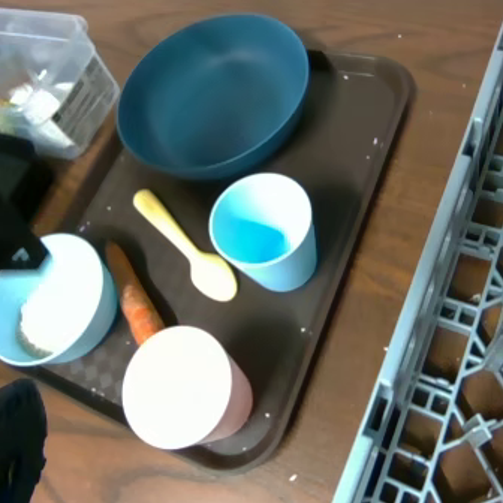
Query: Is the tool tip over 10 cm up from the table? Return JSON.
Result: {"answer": true}
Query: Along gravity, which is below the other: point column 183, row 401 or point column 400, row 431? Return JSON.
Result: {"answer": "point column 400, row 431"}
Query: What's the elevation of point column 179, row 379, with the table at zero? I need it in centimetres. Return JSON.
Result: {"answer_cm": 8.7}
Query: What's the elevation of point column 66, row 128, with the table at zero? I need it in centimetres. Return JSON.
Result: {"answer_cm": 4.1}
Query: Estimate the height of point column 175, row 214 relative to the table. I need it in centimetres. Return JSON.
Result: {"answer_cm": 0.0}
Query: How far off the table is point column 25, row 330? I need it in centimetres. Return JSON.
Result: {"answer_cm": 1.8}
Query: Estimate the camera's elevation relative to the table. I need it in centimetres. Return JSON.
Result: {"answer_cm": 38.3}
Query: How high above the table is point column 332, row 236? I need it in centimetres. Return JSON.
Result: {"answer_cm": 0.0}
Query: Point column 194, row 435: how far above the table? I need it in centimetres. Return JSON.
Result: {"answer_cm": 8.7}
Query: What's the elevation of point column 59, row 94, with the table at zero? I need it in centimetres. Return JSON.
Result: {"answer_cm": 7.1}
